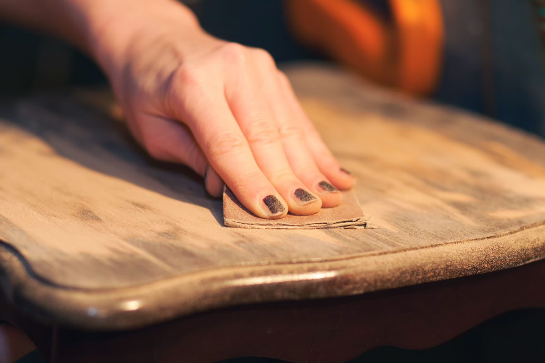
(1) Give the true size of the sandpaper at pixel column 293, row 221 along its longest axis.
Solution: Approx. 7.3 cm.
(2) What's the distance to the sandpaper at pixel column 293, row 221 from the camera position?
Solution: Approx. 42.5 cm.
